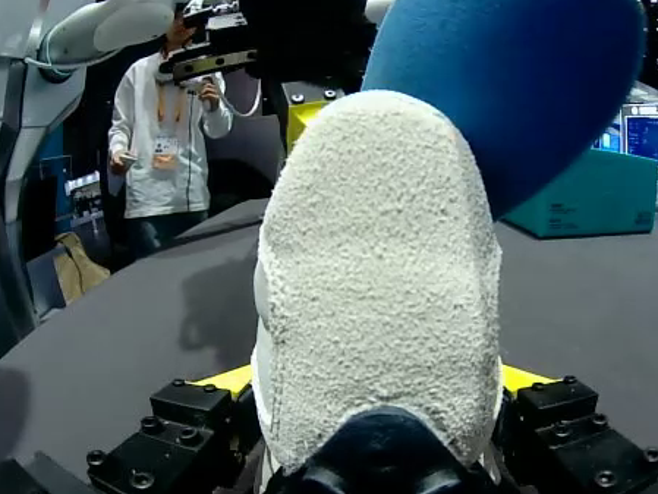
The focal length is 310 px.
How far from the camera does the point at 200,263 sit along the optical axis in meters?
0.397

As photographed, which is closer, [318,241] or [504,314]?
[318,241]

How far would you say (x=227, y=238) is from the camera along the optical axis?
514mm

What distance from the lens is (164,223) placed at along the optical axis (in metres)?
1.016

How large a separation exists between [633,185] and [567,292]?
34.0cm

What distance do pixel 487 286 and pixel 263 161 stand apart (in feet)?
8.943

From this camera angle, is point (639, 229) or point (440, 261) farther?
point (639, 229)

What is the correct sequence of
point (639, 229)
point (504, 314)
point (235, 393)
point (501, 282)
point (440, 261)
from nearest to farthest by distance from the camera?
point (440, 261) < point (235, 393) < point (504, 314) < point (501, 282) < point (639, 229)

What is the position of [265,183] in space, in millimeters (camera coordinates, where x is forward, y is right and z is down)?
(2660, -561, -549)

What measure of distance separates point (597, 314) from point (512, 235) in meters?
0.248

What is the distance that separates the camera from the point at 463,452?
0.056 m

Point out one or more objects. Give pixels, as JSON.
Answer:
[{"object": "insole", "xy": [515, 49]}]

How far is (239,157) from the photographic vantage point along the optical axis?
2.592 metres

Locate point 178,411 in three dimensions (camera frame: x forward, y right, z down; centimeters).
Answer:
(7.0, -4.4, 4.4)

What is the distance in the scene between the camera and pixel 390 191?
0.206 feet

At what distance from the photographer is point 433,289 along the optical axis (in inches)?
2.36

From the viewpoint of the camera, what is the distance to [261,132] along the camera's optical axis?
2.542m

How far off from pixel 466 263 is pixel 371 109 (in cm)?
4.0
